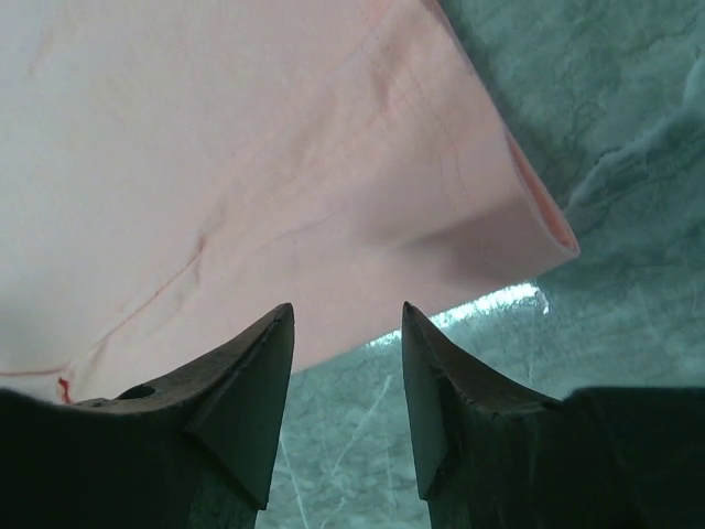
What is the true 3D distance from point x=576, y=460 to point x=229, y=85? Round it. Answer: Approximately 21 cm.
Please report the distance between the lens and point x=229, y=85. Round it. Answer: Roughly 20 cm from the viewpoint.
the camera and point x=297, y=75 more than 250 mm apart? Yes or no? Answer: no
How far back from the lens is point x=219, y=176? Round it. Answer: Its depth is about 22 cm.
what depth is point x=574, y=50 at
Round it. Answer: I'd say 13 cm.
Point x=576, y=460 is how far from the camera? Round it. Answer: Approximately 3 cm.
